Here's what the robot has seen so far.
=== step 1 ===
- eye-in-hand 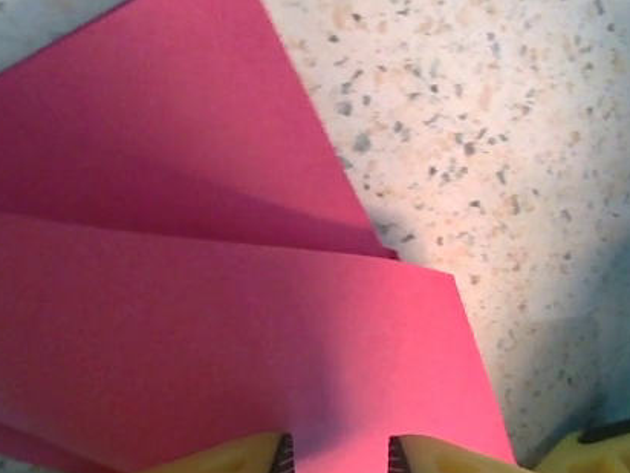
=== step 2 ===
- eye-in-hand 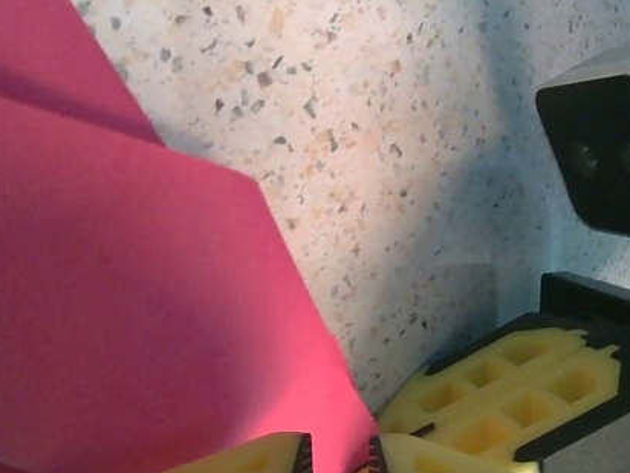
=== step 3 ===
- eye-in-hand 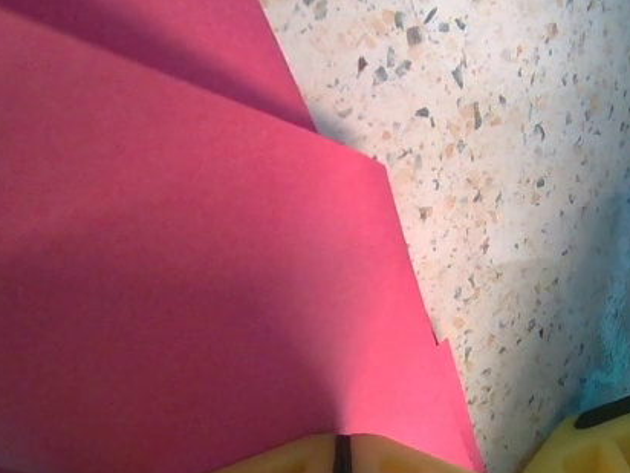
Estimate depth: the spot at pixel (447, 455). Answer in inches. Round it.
5 in
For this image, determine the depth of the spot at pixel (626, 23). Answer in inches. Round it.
5 in
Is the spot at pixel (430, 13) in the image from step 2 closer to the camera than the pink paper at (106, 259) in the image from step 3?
no
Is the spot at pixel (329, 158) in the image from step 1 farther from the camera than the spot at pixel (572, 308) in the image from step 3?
no
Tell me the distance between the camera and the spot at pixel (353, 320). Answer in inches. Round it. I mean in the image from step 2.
5 in
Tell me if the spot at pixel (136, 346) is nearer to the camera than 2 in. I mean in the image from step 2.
no
